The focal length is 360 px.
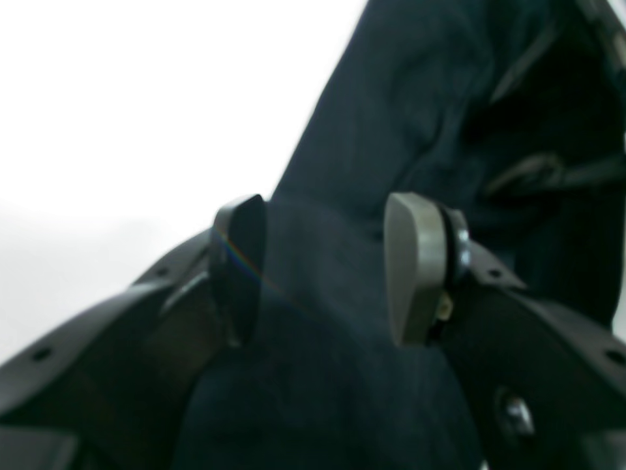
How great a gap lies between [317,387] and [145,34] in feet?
0.788

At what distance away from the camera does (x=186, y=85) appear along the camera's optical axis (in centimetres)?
21.5

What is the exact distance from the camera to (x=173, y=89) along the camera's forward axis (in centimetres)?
21.6

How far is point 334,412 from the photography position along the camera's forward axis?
233 mm

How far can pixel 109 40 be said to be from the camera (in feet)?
0.702

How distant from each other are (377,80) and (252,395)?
0.215 metres

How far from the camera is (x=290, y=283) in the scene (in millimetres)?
227

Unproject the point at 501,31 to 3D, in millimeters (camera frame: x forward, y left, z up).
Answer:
(229, -126, 136)

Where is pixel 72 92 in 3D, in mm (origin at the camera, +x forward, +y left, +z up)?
(215, 139, 83)

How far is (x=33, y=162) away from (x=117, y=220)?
55mm

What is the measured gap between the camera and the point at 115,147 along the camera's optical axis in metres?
0.215

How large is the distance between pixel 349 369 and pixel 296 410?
0.043 meters

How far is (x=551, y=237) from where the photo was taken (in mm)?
229

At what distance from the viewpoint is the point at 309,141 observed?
219 millimetres

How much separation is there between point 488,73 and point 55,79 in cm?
26.7

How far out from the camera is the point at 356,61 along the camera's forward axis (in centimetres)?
21.8

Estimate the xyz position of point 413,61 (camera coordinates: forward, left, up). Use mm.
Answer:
(226, -65, 112)

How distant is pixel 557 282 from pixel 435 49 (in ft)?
0.575
